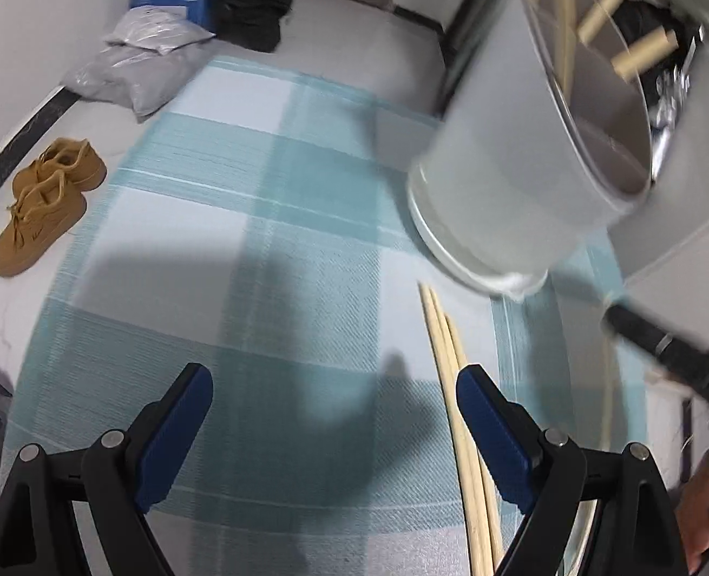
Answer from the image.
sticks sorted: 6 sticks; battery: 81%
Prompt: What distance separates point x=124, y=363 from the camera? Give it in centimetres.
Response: 11.1cm

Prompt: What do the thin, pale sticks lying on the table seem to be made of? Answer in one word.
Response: Wood

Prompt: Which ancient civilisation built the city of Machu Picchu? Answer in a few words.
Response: The Inca

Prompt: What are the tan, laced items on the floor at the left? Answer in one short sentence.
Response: They are a pair of shoes.

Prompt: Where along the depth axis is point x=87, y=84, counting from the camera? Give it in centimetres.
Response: 56.9cm

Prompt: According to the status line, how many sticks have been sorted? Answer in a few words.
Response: 6 sticks

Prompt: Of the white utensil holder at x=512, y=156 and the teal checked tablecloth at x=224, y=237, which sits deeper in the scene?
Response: the teal checked tablecloth

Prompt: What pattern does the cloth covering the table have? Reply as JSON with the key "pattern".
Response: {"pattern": "checked"}

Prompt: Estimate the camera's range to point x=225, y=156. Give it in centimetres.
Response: 17.4cm

